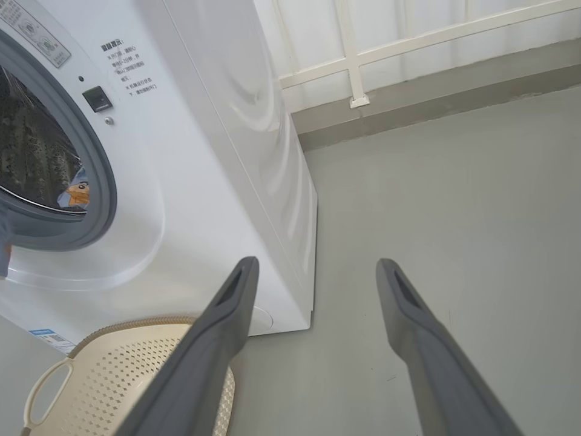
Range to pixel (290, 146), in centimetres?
62.3 centimetres
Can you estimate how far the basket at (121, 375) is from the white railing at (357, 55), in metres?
1.038 metres
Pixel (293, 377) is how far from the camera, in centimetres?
47.7 centimetres
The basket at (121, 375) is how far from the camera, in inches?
22.1 inches
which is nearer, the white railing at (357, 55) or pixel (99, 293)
pixel (99, 293)
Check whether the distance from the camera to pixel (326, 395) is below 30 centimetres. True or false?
false
